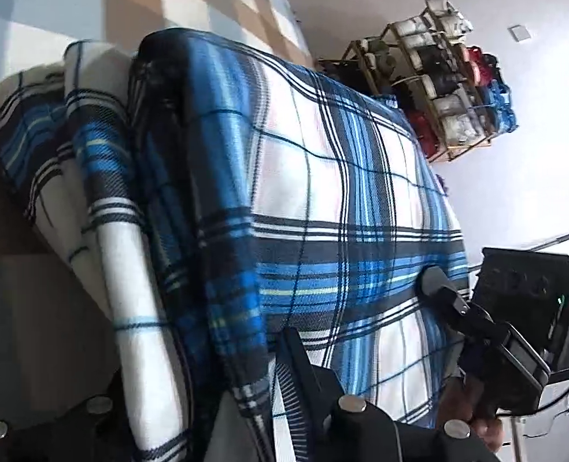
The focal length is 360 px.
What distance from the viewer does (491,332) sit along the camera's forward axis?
21.0cm

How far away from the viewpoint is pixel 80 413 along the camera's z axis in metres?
0.068

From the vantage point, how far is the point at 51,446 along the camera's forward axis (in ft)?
0.179

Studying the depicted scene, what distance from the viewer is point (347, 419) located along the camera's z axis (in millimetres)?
77

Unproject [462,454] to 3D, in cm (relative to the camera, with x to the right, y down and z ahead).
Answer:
(4.4, 4.9, 6.3)

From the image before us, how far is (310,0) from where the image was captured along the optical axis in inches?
68.99

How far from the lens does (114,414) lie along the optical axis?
74 mm

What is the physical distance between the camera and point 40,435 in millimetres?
60

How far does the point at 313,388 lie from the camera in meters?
0.092

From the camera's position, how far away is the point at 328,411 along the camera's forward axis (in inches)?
3.27
